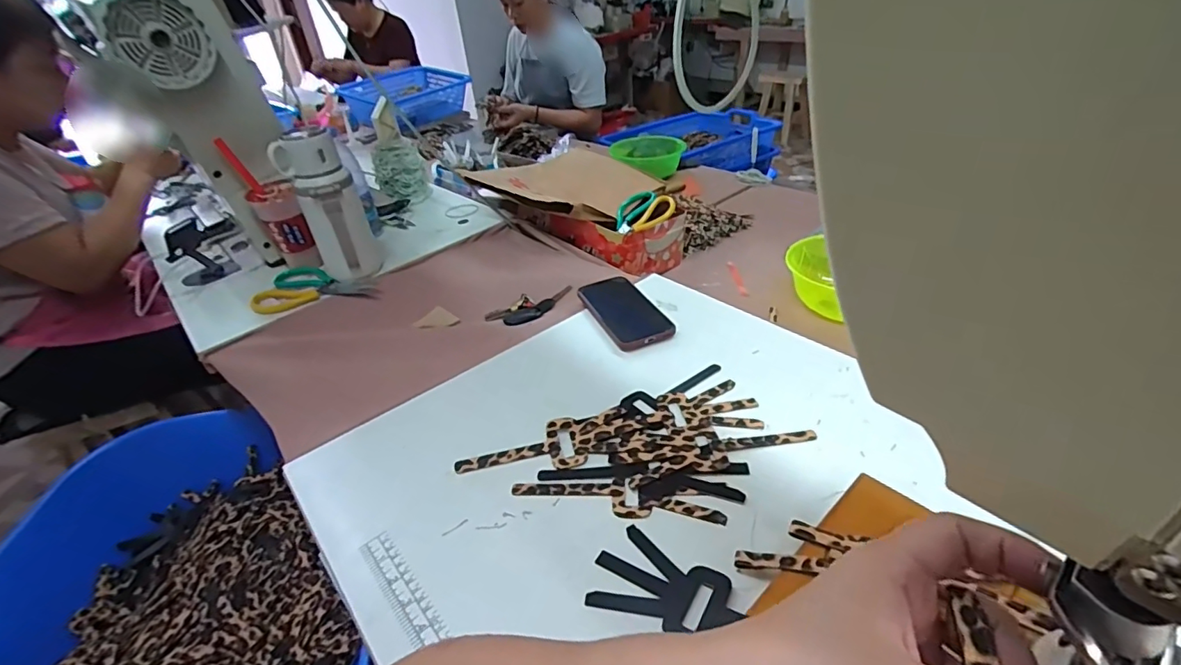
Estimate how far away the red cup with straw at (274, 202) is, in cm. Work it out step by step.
Edge pixels: (222, 139), (296, 267)
True size across the view ≈ 23.1 cm
Size in the image = sqrt((296 - 222)^2 + (267 - 139)^2) = 148 px
Focal length ≈ 530 px
Distance = focal length * true size / size in the image = 530 * 23.1 / 148 = 82.7 cm
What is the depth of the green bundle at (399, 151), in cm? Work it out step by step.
Edge pixels: (374, 106), (429, 196)
True size across the view ≈ 21.0 cm
Size in the image = sqrt((429 - 374)^2 + (196 - 106)^2) = 105 px
Distance = focal length * true size / size in the image = 530 * 21.0 / 105 = 106.0 cm
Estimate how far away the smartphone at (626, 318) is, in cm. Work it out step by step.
Edge pixels: (593, 283), (654, 343)
True size across the view ≈ 11.3 cm
Size in the image = sqrt((654 - 593)^2 + (343 - 283)^2) = 86 px
Distance = focal length * true size / size in the image = 530 * 11.3 / 86 = 69.6 cm
